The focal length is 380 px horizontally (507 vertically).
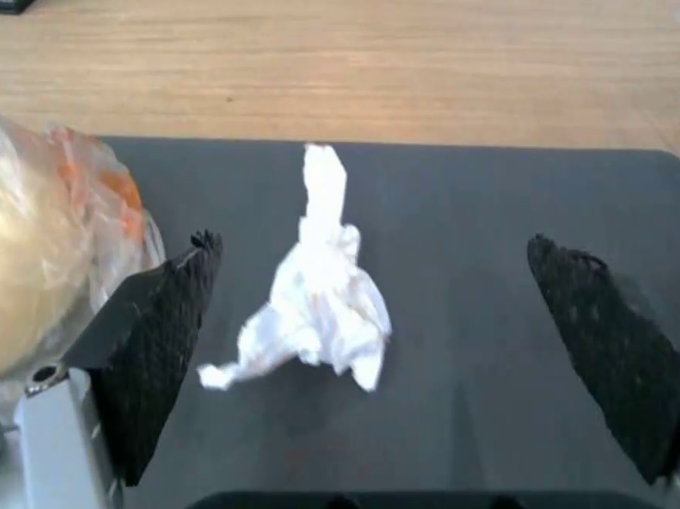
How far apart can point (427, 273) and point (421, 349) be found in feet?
0.108

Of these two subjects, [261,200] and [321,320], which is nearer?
[321,320]

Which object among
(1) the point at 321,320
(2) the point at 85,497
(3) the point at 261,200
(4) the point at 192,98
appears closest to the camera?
(2) the point at 85,497

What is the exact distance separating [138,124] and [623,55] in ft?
1.270

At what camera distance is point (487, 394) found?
15.5 cm

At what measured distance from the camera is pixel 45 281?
0.144 metres

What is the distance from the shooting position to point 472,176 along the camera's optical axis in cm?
22.5

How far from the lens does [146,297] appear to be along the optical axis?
0.087 m

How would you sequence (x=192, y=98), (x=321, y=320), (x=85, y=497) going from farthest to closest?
1. (x=192, y=98)
2. (x=321, y=320)
3. (x=85, y=497)

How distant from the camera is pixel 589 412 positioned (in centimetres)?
15.2

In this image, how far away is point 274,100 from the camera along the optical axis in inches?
10.07

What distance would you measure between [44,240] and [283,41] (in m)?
0.210

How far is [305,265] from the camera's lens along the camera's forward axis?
154mm

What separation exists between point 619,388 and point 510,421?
0.229ft

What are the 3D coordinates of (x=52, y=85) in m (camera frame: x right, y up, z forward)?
(-0.195, 0.086, 0.255)

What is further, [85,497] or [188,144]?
[188,144]

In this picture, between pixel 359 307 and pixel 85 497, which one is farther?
pixel 359 307

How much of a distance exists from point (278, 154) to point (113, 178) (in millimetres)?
88

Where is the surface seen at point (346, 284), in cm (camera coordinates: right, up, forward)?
(0.3, -0.9, 15.0)

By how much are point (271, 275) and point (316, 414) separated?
2.22 inches

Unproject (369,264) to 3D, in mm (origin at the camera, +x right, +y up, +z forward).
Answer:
(14, -4, 187)

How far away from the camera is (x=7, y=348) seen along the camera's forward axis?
14.6 cm

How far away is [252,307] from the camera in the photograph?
0.171 meters
